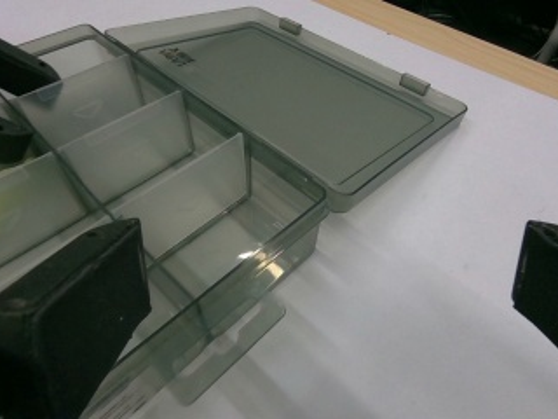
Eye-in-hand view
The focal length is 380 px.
Judging by eye, the point at column 339, row 402 is 5.5 in from the camera.
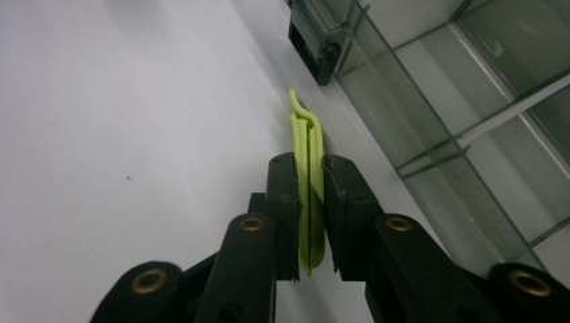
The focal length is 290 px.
Judging by eye, the point at column 129, row 47 is 5.0 in from the camera.
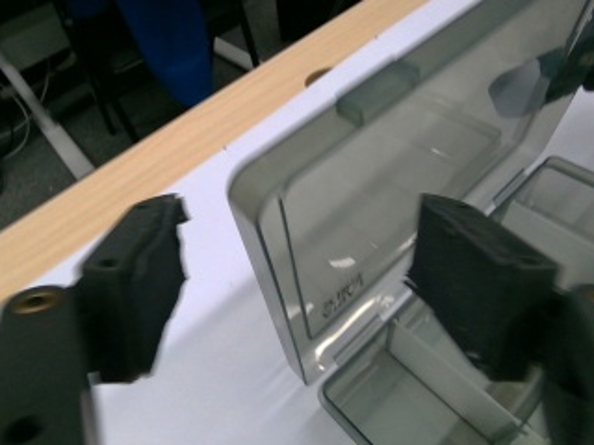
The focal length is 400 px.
Judging by eye, the point at column 6, row 34 is 47.7 in from the camera.
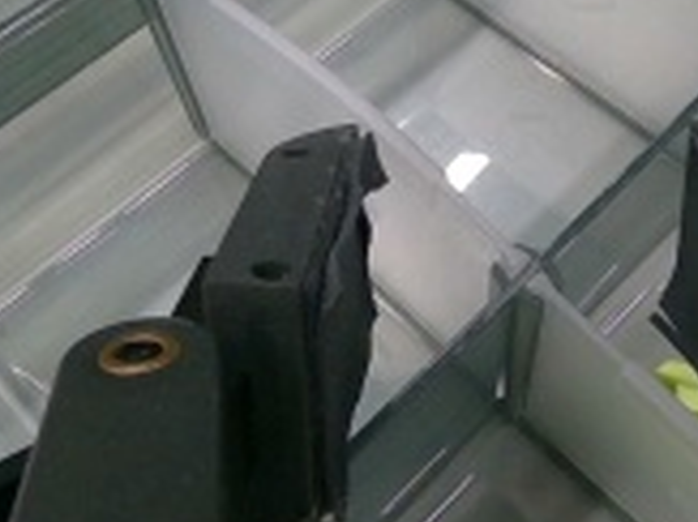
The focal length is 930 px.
Judging by eye, the point at column 92, row 314 is 5.5 in from the camera.
